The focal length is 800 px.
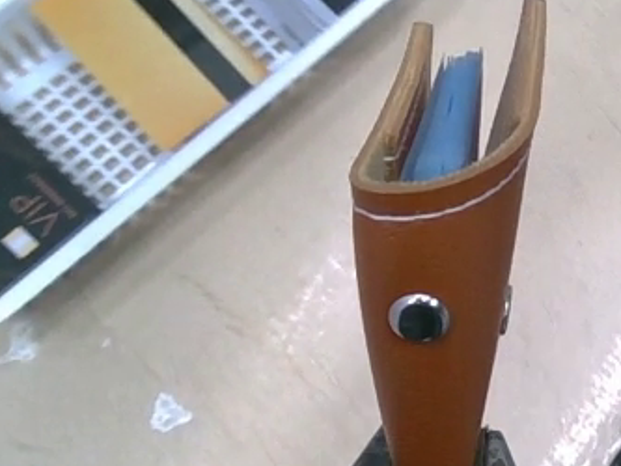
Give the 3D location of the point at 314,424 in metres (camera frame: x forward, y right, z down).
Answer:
(0.372, 0.002, 0.088)

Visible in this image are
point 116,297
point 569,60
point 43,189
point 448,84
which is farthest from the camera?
point 569,60

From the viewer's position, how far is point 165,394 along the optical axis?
375 millimetres

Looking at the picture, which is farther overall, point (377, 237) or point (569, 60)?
point (569, 60)

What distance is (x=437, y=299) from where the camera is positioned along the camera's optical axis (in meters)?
0.09

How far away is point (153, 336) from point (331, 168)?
0.370ft

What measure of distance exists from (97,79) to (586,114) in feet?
0.76

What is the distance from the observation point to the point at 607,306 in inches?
15.14

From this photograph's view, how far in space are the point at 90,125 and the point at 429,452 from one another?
0.33m

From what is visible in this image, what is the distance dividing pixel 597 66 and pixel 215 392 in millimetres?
255

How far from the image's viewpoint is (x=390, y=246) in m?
0.09

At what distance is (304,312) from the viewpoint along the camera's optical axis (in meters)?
0.38

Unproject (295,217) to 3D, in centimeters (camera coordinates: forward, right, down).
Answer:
(39.4, -0.5, -0.7)

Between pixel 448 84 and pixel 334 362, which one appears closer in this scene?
pixel 448 84

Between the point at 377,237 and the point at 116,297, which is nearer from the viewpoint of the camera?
the point at 377,237

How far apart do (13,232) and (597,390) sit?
0.880 feet

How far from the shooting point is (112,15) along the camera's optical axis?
0.38 m

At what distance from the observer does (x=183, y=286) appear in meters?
0.39

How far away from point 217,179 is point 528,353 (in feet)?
0.56

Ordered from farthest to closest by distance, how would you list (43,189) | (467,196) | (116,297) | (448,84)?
1. (116,297)
2. (43,189)
3. (448,84)
4. (467,196)

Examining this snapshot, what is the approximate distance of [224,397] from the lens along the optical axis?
374 millimetres

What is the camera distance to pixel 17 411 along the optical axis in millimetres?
373

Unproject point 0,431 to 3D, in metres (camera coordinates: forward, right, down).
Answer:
(0.371, -0.129, 0.086)
